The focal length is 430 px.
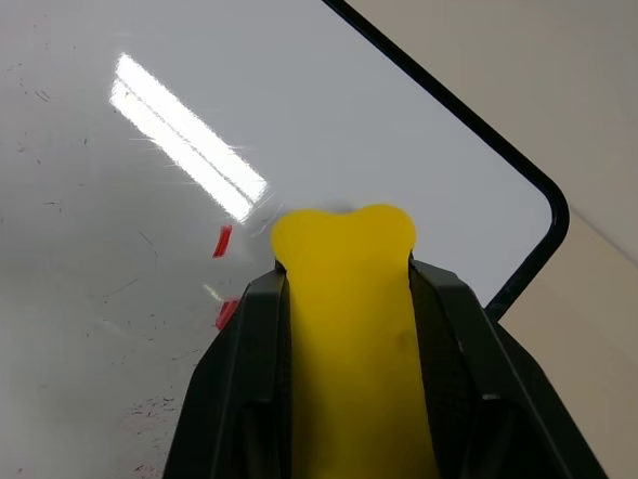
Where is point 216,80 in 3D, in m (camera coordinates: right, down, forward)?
(-0.031, -0.048, 0.127)

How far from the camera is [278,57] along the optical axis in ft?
0.425

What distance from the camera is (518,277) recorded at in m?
0.119

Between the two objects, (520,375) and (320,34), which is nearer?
(520,375)

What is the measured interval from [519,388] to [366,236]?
0.045 metres

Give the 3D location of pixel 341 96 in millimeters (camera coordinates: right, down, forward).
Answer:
(7, -42, 128)

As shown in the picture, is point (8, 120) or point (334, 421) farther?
point (8, 120)

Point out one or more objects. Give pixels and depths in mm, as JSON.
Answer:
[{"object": "eraser", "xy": [346, 309], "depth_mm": 93}]

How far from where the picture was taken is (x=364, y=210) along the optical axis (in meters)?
0.100

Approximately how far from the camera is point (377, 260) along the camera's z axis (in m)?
0.097

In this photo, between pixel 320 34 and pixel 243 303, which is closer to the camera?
pixel 243 303

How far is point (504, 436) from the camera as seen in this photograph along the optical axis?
6.3 centimetres

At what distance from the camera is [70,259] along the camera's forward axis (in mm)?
111

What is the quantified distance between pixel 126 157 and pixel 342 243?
0.069 metres

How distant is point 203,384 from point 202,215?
0.204 ft

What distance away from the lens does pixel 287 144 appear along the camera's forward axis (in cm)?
12.4

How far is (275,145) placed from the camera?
124mm

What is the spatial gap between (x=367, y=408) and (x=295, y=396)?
0.57 inches
